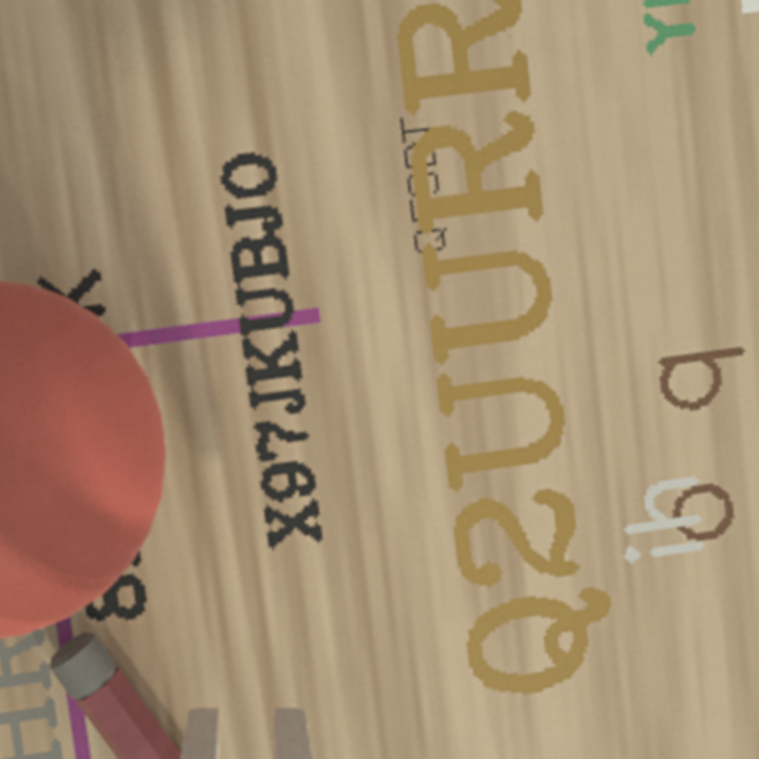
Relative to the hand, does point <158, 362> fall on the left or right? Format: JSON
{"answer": "left"}
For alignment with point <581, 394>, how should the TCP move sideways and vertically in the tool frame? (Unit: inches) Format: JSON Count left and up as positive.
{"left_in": -2.5, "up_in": 1.3}
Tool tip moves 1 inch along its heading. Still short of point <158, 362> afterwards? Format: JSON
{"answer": true}
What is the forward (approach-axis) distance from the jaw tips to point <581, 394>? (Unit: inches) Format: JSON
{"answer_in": 2.2}
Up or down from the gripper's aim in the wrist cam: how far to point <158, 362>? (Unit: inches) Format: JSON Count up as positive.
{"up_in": 1.7}
